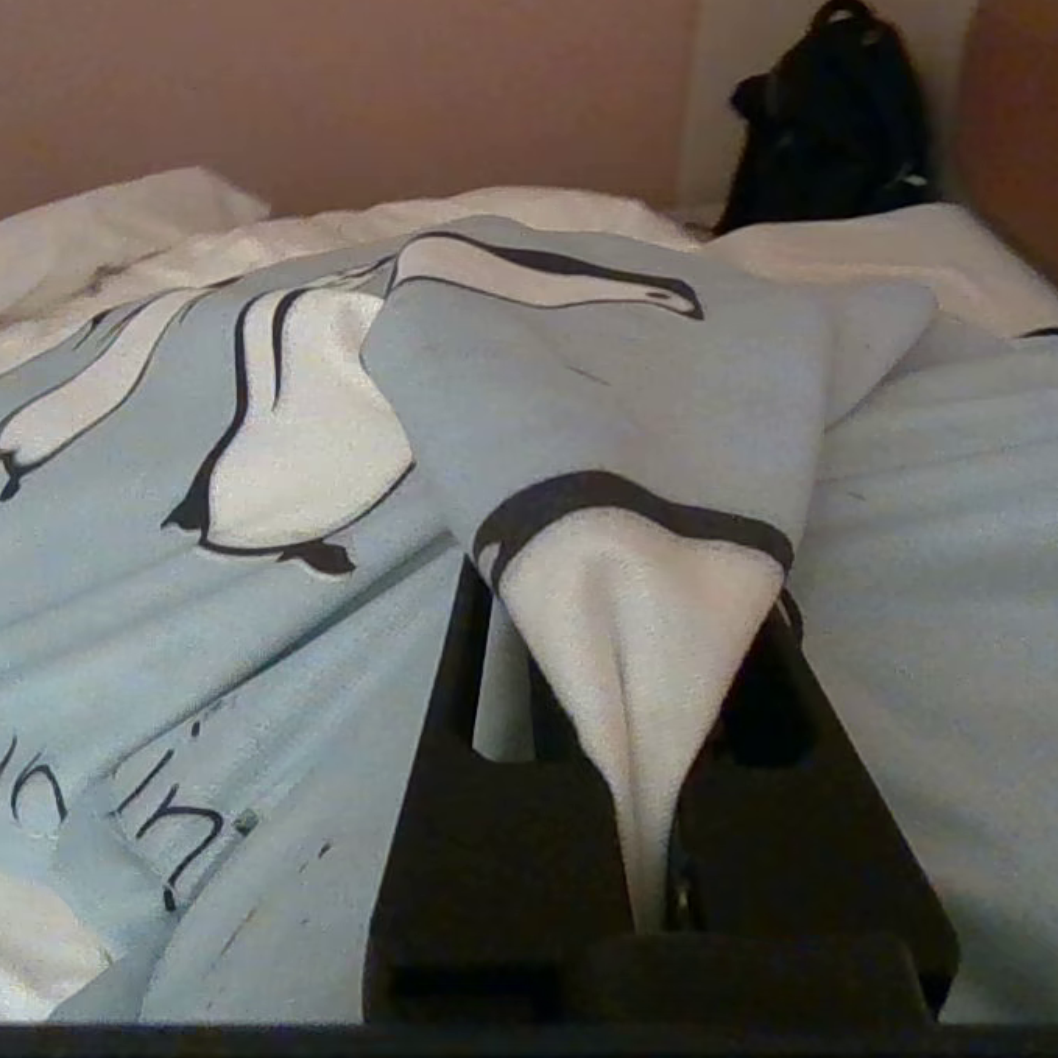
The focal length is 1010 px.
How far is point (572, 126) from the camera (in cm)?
212.4
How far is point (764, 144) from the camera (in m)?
1.800
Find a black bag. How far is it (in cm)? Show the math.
Position in the image: (835, 150)
Edges: (743, 118), (920, 98)
Size in pixels = sqrt((920 - 743)**2 + (118 - 98)**2) = 178 px
Physical size ~ 30.0 cm
Depth = focal length * physical size / size in pixels = 1010 * 30.0 / 178 = 170.2 cm
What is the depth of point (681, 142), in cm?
215.1
